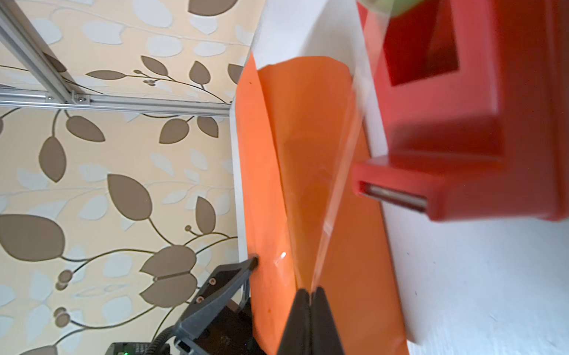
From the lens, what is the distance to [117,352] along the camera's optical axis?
290mm

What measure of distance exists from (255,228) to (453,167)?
0.18 m

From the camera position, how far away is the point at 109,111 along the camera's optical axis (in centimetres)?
78.7

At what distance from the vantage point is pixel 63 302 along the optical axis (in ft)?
2.26

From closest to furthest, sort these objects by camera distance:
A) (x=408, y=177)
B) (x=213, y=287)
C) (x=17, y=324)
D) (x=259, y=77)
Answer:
(x=408, y=177)
(x=259, y=77)
(x=213, y=287)
(x=17, y=324)

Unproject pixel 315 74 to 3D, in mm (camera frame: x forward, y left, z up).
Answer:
(176, -24, 71)

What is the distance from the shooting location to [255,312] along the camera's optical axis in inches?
9.40

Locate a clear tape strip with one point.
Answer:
(344, 173)

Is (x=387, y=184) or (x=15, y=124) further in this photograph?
(x=15, y=124)

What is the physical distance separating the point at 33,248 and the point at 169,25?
607mm

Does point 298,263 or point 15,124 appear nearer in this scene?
point 298,263

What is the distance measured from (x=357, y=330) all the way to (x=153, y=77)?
743mm

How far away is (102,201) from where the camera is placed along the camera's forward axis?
744 mm

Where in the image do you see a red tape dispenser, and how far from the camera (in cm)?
[505, 97], 6.5 cm

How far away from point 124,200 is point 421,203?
2.767 feet

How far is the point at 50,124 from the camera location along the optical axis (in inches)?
29.00

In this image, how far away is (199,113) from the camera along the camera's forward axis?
86.0 centimetres

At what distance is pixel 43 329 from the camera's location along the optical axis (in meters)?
0.67

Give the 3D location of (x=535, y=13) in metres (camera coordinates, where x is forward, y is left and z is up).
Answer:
(0.062, -0.073, 0.045)
